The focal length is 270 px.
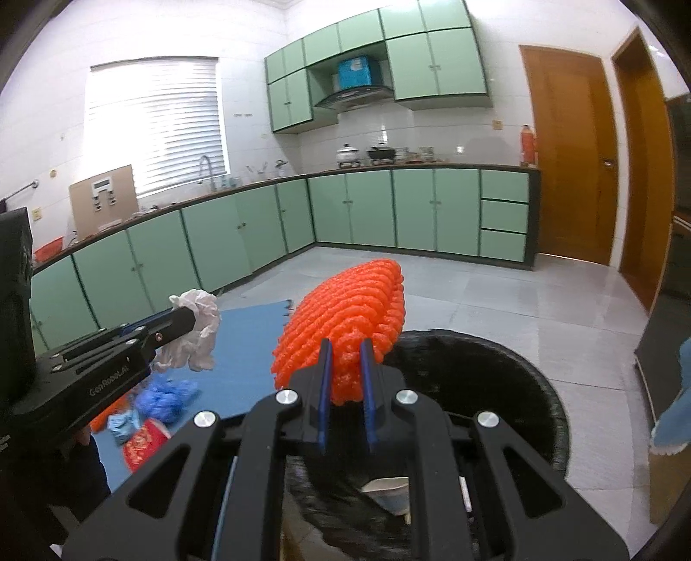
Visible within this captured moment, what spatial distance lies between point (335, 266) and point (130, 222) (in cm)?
160.7

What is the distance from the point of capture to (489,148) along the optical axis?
6.112 feet

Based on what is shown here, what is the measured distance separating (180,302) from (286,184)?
235.0 centimetres

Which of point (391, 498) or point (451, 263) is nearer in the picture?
point (391, 498)

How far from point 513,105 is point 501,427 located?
2.56 metres

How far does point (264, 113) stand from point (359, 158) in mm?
1218

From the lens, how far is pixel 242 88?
6.877 feet

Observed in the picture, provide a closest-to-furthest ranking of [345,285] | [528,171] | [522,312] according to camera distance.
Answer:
[345,285]
[522,312]
[528,171]

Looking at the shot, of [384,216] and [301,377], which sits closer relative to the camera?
[301,377]

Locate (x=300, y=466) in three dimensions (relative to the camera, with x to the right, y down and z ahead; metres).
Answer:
(-0.046, 0.182, 0.211)

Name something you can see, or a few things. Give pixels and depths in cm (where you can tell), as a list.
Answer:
- orange foam fruit net (345, 314)
- red packet (143, 444)
- white cup (388, 496): 33.4 cm

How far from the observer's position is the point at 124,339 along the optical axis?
0.346 ft

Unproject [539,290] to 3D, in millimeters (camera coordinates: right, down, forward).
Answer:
(1254, 53, 1388)

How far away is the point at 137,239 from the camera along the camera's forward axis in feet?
4.23

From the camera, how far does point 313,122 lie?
2.40m

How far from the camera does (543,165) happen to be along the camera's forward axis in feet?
5.37

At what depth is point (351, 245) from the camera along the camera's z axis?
252.6 cm

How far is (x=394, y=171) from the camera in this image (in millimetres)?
1970
